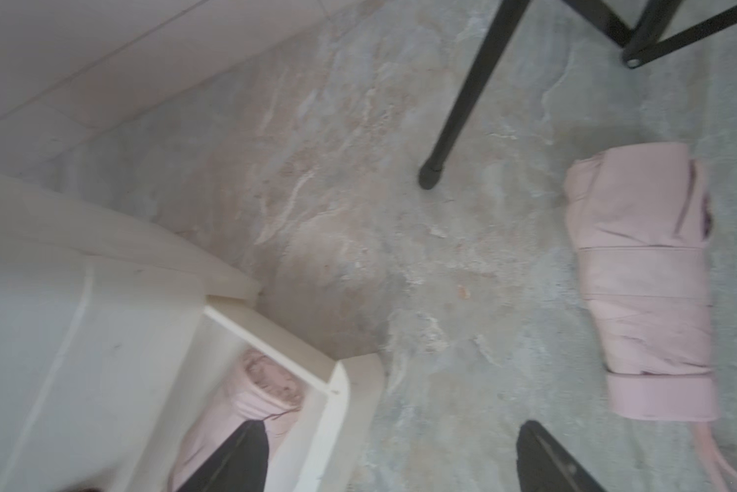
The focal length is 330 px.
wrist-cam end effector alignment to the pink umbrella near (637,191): right by 6.0 inches, then up by 0.9 inches
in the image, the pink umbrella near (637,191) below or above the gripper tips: above
